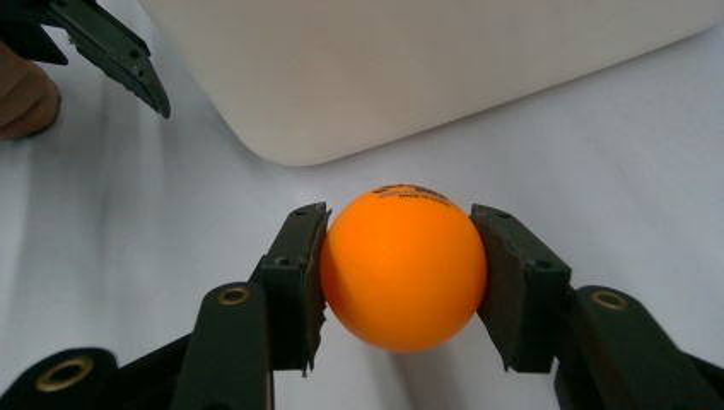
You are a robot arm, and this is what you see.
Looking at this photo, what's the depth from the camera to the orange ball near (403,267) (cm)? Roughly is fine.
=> 7 centimetres.
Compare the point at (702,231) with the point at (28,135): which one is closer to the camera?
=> The point at (702,231).
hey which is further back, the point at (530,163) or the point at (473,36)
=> The point at (530,163).
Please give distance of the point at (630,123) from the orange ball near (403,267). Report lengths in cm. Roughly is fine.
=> 16 centimetres.
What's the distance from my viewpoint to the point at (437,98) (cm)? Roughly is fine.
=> 15 centimetres.
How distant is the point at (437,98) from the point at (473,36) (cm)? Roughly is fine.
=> 3 centimetres.
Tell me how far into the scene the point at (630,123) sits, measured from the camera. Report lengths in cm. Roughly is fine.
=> 16 centimetres.
